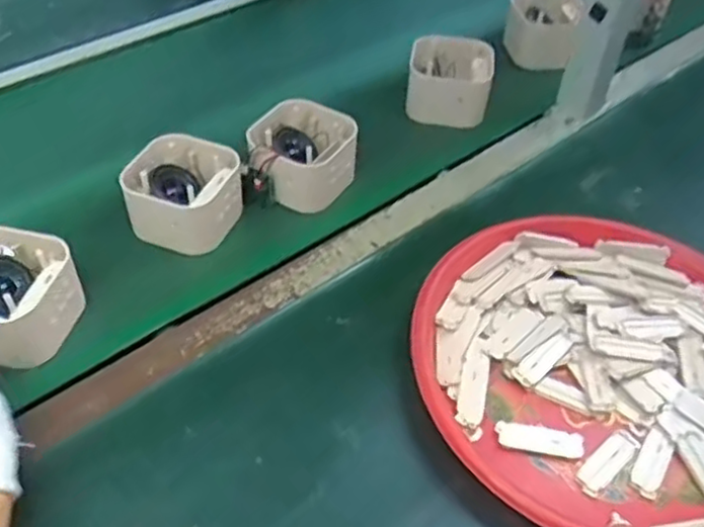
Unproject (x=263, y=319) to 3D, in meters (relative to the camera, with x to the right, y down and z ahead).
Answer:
(-0.070, 0.044, 0.554)

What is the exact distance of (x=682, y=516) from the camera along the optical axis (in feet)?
1.519

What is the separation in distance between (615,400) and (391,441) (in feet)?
0.548

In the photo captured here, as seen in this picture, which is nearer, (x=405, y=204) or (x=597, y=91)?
(x=405, y=204)

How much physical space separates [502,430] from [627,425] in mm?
93

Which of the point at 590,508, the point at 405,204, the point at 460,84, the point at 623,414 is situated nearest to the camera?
the point at 590,508

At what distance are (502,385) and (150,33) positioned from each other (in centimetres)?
64.7

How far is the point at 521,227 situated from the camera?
608mm

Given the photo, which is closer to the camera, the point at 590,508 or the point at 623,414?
the point at 590,508

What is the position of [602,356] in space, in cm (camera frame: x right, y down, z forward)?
(19.0, 7.1, 53.0)

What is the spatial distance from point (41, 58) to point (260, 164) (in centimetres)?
35.9

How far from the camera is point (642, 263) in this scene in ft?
1.945

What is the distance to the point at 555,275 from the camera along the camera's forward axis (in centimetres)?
58.6

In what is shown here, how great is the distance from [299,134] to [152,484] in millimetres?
353

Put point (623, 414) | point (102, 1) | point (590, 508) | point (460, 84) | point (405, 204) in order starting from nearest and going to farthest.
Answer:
1. point (590, 508)
2. point (623, 414)
3. point (405, 204)
4. point (460, 84)
5. point (102, 1)

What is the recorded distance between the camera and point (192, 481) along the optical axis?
0.463 metres

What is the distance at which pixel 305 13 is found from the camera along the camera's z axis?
104.9 centimetres

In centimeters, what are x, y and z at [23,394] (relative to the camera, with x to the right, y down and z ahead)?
(-30.3, 12.2, 64.1)

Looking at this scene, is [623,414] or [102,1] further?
[102,1]

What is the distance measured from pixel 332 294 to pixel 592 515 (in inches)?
9.94

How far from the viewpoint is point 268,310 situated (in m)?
0.563

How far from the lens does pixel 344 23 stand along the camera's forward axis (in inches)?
42.10

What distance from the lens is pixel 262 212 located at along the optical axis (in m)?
0.662
